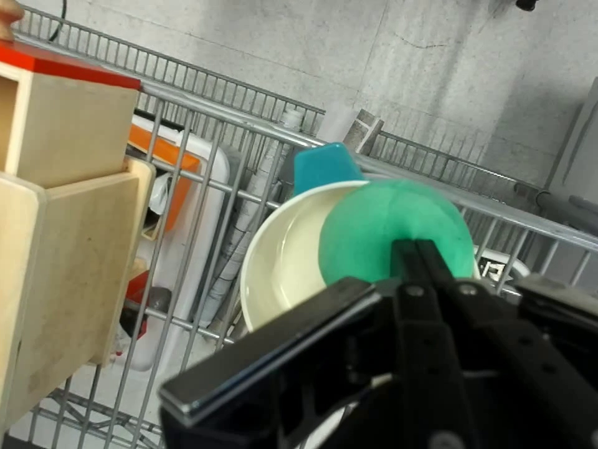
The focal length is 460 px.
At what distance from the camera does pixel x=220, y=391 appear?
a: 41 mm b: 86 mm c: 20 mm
b
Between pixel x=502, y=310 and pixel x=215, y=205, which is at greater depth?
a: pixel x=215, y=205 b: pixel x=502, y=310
a
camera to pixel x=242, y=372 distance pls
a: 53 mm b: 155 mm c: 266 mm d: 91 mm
d
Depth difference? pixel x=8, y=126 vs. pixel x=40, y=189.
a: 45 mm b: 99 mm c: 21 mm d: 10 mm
b
